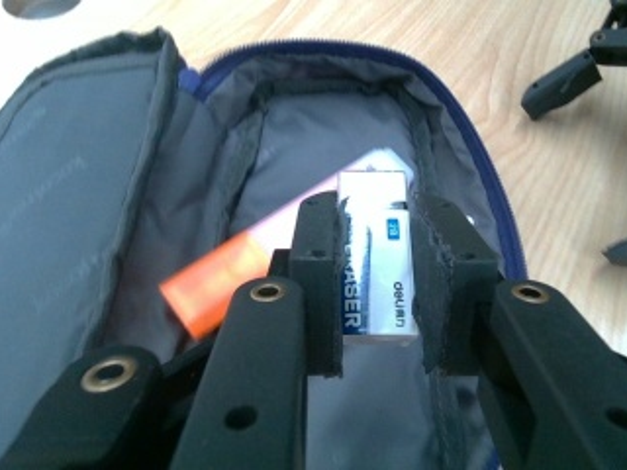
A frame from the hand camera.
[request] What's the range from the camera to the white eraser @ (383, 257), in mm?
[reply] 92 millimetres.
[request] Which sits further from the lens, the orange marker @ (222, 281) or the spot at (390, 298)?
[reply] The orange marker @ (222, 281).
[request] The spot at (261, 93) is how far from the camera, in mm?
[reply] 235 millimetres.
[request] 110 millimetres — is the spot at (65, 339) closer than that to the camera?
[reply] No.
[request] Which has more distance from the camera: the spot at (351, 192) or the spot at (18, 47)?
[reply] The spot at (18, 47).
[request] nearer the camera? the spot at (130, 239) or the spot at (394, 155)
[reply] The spot at (130, 239).
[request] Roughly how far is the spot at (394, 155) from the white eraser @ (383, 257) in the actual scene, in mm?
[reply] 119 millimetres.
